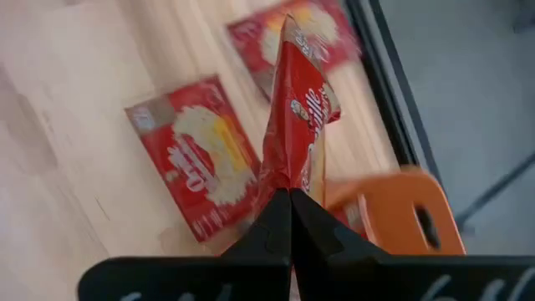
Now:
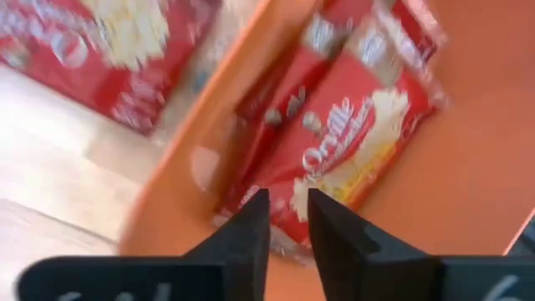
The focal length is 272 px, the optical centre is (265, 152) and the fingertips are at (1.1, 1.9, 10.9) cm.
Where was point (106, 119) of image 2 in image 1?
[188, 228]
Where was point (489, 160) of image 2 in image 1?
out of view
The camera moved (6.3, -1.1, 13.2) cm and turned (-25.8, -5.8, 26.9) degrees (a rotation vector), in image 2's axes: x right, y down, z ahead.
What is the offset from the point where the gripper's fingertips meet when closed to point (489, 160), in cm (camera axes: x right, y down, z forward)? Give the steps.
Match in image 1: out of view, so can't triangulate
Estimated depth ≈ 18.7 cm
Right of the camera ≈ 15.7 cm
Down from the camera ≈ 0.6 cm
From the fingertips = (right, down, depth) - fingertips = (15.7, 0.6, 18.7) - (1.1, 1.9, 10.9) = (14.6, -1.3, 7.8) cm
Would the fingertips close on that exact spot? no
